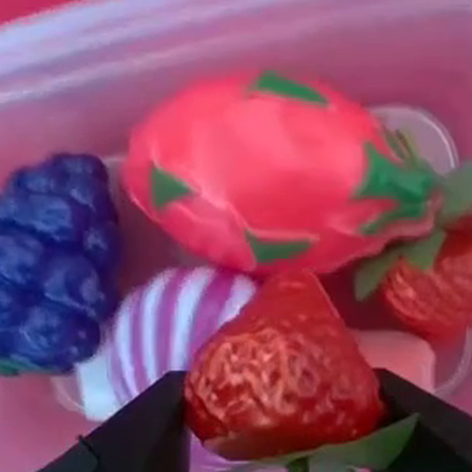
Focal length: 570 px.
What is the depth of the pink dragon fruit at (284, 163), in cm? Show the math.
True size ≈ 4.1 cm
Opposite edges: (261, 274), (303, 80)
Apparent size = sqrt((303 - 261)^2 + (274 - 80)^2) = 198 px
Distance from the camera = focal length * true size / apparent size = 570 * 4.1 / 198 = 11.8 cm
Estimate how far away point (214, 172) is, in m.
0.12
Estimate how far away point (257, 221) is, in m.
0.12
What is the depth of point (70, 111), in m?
0.15
